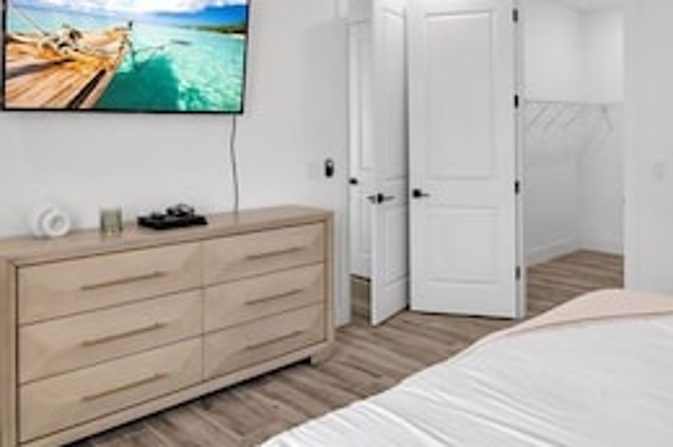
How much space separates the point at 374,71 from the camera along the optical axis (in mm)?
3871

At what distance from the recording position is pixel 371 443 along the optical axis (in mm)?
1357

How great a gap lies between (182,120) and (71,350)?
4.11 feet

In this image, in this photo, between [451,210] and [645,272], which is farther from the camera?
[451,210]

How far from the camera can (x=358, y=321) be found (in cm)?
416

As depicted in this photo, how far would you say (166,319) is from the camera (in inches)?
112

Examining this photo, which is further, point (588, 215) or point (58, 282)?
point (588, 215)

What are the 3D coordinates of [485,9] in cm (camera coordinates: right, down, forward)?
(102, -146, 376)

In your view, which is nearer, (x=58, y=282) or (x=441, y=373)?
(x=441, y=373)

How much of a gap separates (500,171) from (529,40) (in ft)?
7.07

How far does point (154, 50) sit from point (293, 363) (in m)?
1.80

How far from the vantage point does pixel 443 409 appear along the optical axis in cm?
150

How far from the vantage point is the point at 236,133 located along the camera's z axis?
347 centimetres

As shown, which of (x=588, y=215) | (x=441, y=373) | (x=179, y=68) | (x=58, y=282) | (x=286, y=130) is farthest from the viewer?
(x=588, y=215)

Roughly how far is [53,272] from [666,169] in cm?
304

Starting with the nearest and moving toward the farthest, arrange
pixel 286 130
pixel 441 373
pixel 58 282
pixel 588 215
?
1. pixel 441 373
2. pixel 58 282
3. pixel 286 130
4. pixel 588 215

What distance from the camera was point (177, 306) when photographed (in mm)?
2860

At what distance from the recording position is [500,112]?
381 cm

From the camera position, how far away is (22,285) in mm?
2452

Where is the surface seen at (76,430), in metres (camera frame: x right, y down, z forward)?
(-1.00, 0.78, 2.68)

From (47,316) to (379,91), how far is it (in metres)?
2.33

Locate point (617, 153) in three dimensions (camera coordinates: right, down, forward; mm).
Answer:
(2988, -763, 5953)

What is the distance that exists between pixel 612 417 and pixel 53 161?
8.36 feet
